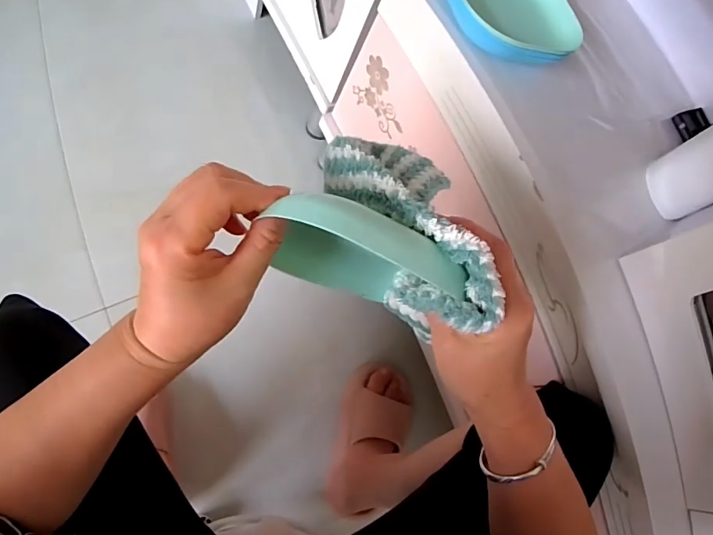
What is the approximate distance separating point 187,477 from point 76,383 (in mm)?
435

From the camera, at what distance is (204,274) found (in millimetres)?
216

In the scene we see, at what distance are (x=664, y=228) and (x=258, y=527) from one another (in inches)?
20.87

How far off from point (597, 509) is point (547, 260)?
10.88 inches

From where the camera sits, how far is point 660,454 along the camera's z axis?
339 millimetres

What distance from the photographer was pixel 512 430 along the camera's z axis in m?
0.262

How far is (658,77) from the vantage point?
1.531 feet

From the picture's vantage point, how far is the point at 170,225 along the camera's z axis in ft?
0.676

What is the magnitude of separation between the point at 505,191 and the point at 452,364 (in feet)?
0.677

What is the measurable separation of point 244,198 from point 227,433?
509 mm

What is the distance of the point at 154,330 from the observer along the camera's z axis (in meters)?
0.227

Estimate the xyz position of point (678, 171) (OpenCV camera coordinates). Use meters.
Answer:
(0.313, -0.094, 0.382)

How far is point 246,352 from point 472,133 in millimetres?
464

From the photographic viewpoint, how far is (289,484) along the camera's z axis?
66.6 centimetres

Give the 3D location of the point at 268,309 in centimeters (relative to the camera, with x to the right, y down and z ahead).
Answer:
(-13.9, 6.6, 74.7)

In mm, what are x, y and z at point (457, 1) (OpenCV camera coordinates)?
(90, -225, 357)

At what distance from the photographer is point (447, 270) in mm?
227

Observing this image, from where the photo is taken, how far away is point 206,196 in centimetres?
20.9
